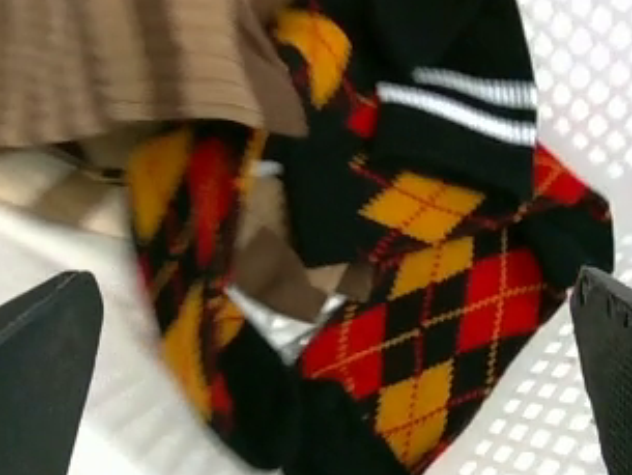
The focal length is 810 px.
[INFO] the brown striped sock seen at 94,1 observed depth (centimeters): 21.8
[INFO] camera depth of pixel 502,222 (centimeters): 34.3
[INFO] pixel 253,77 ↔ the brown striped sock seen at 94,1 distance (centimeters): 4.9
[INFO] pixel 421,252 depth (centimeters): 33.9
